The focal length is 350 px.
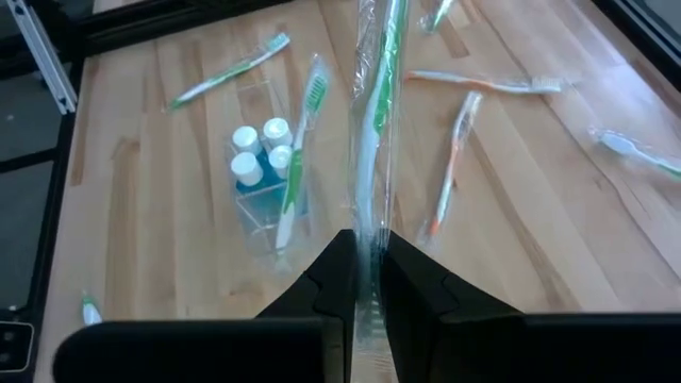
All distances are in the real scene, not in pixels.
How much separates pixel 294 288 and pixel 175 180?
0.39 meters

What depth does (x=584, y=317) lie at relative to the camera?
1.46 inches

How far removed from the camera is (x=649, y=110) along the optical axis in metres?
0.38

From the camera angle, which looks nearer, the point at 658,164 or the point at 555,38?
the point at 658,164

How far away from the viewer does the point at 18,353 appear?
318mm

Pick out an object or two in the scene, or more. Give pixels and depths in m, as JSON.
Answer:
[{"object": "wrapped toothbrush", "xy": [375, 128], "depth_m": 0.104}]

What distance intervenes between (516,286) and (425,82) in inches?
10.09

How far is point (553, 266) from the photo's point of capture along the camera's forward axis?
0.32 meters

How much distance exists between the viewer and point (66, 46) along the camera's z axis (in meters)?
0.51

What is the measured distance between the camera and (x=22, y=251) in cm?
39.0

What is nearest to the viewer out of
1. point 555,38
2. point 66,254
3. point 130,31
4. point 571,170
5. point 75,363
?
point 75,363

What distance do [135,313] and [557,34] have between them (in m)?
0.59

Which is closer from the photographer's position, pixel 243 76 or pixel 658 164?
pixel 658 164

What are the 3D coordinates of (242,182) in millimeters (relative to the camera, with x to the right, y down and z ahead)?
(-83, -6, 302)

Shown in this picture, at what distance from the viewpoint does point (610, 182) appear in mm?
345

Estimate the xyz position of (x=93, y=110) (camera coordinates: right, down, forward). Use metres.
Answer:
(-0.342, -0.111, 0.480)

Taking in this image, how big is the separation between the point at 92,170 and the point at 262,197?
271mm

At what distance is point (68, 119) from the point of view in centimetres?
47.6
